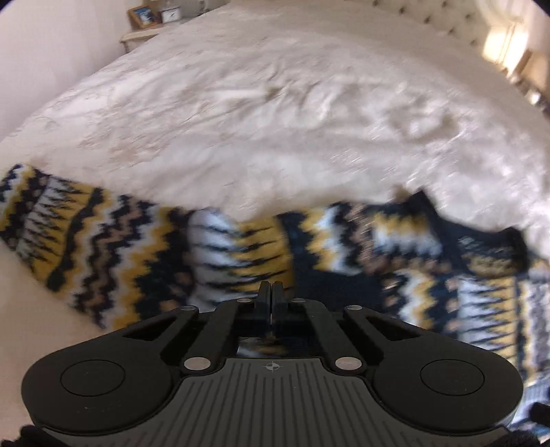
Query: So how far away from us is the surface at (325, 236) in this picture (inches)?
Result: The surface at (325, 236) is at a depth of 7.4 in.
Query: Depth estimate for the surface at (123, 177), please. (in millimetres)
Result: The camera is separated from the surface at (123, 177) by 221 mm.
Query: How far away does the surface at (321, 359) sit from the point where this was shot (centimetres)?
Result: Relative to the camera, the surface at (321, 359) sits at a depth of 6.3 cm.
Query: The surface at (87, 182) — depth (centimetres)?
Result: The range from the camera to the surface at (87, 182) is 21.4 cm.
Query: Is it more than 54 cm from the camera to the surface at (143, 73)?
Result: no
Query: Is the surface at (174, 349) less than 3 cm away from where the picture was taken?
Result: no
